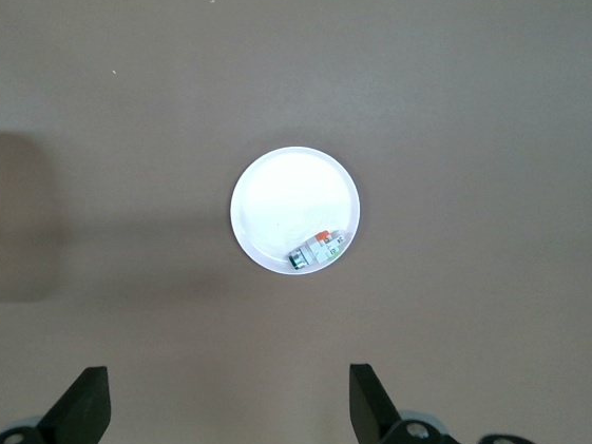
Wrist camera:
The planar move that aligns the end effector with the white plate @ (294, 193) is three inches right and two inches up.
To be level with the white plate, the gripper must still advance seventeen inches.
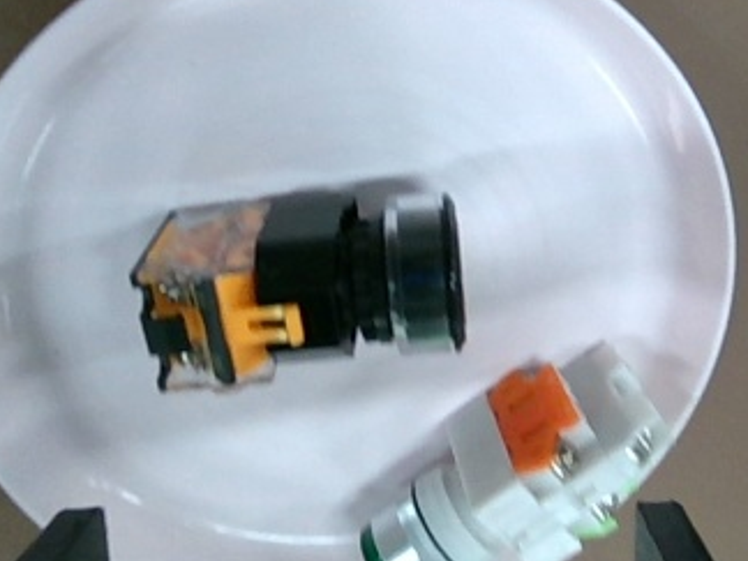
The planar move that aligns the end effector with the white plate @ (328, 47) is zero inches left and three inches up.
